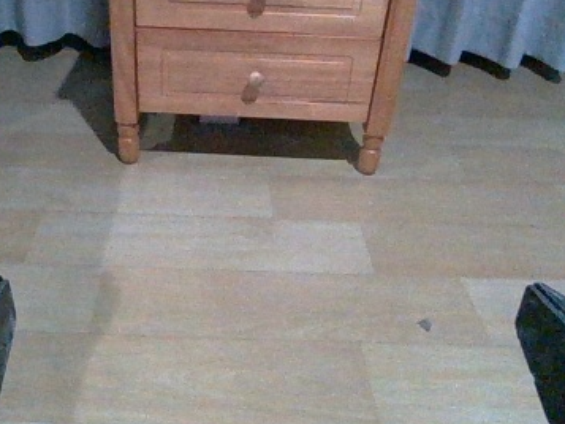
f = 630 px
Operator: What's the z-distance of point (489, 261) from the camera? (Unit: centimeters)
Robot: Roughly 95.0cm
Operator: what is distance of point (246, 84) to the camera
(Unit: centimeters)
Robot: Roughly 96.9cm
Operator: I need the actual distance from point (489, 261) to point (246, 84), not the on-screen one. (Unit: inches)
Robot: Roughly 17.4in
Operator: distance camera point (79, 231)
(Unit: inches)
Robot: Roughly 35.5in
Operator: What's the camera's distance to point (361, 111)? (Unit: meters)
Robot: Roughly 1.004m
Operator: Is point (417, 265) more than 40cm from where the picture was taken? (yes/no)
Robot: Yes
